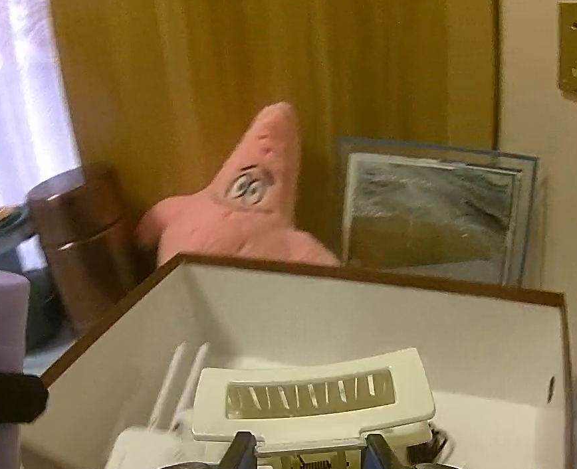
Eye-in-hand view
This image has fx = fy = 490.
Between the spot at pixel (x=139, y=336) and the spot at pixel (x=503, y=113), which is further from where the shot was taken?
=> the spot at pixel (x=503, y=113)
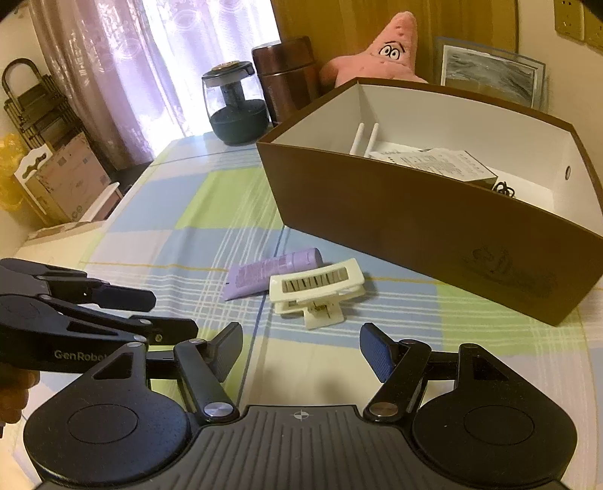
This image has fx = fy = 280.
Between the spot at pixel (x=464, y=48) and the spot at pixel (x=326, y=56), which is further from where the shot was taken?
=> the spot at pixel (x=326, y=56)
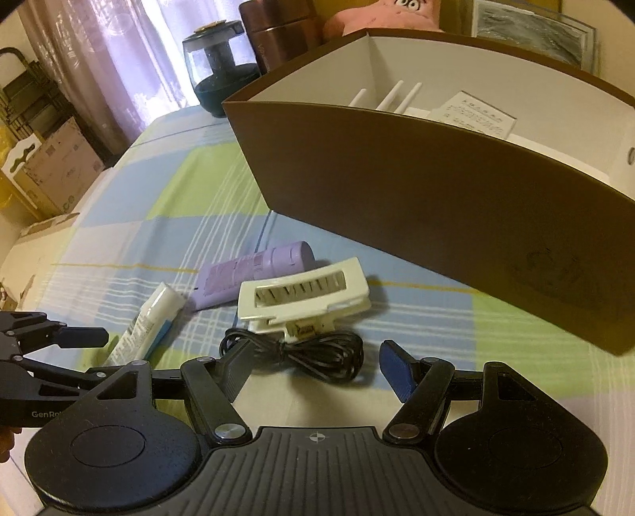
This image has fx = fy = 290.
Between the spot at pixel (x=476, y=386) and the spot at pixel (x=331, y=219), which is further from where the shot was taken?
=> the spot at pixel (x=331, y=219)
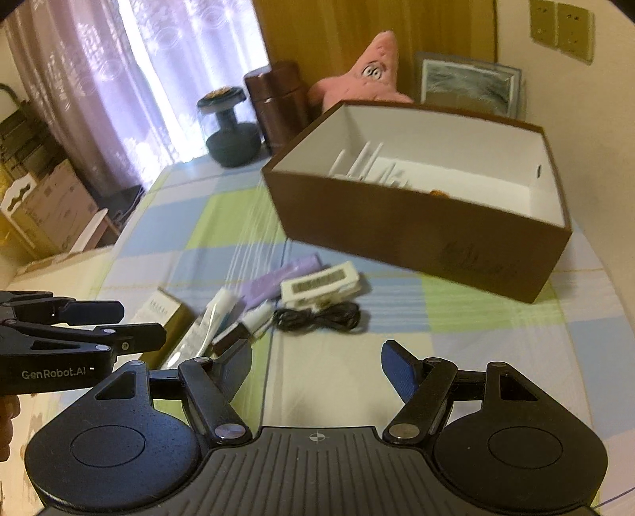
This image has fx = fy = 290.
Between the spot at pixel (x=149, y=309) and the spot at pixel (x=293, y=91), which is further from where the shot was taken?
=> the spot at pixel (x=293, y=91)
